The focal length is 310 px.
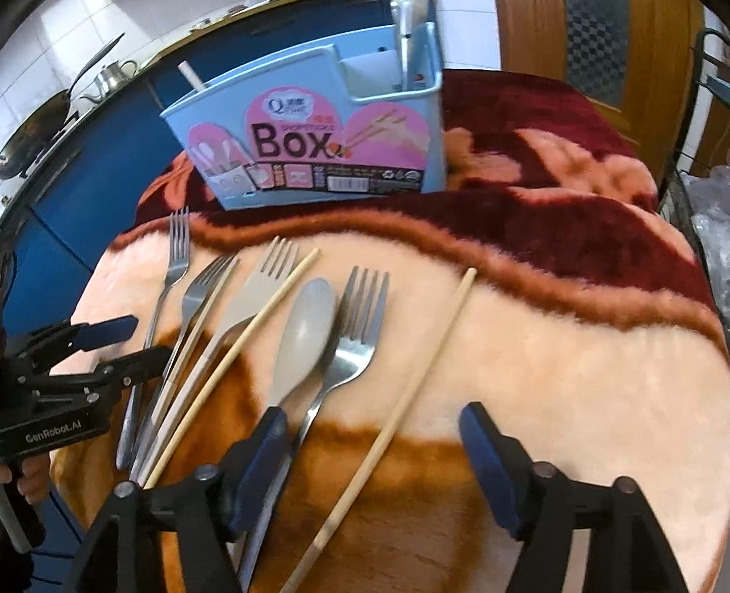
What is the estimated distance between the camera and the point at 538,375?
110 mm

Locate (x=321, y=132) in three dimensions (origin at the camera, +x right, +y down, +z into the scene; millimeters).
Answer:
(-26, -97, 163)

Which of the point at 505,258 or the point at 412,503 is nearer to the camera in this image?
the point at 412,503

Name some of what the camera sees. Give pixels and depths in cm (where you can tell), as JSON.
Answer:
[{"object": "steel fork", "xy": [351, 344], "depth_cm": 13.4}, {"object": "wooden door", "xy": [593, 36]}]

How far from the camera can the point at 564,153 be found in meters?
0.19

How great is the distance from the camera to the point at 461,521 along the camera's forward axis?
86mm

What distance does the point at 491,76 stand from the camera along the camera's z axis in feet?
1.03

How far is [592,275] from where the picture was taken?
0.13m

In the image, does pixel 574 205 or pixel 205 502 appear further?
pixel 574 205

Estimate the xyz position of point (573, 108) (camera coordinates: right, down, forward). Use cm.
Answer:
(22.4, -21.7, 23.7)

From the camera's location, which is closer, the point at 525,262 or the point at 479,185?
the point at 525,262

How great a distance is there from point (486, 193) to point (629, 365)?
126mm

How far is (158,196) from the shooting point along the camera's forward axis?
12.46 inches

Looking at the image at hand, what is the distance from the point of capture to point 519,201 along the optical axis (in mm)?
162

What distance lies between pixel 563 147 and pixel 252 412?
28.1 cm

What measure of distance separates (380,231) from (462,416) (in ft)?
0.36

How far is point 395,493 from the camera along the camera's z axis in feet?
0.32

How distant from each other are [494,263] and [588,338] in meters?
0.06
